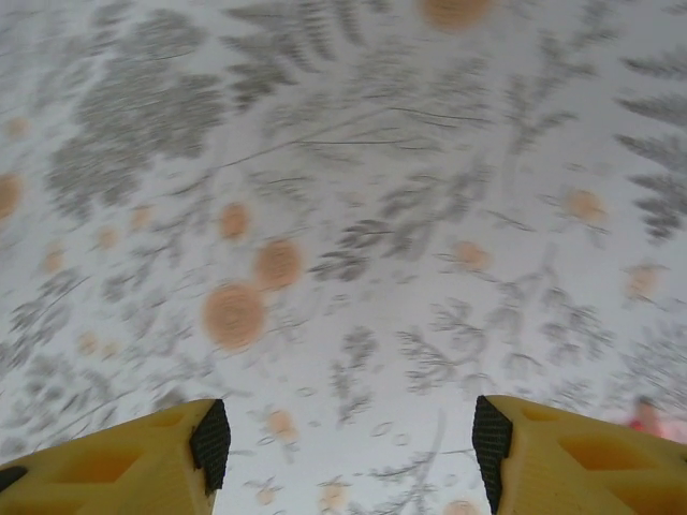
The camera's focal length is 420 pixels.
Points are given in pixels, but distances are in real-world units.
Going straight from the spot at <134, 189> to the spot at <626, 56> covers 28.6 centimeters.
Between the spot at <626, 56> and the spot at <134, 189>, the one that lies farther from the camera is the spot at <134, 189>.
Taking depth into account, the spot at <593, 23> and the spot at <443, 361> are 18.4 centimeters apart.
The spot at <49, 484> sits 5.9 centimeters from the camera.
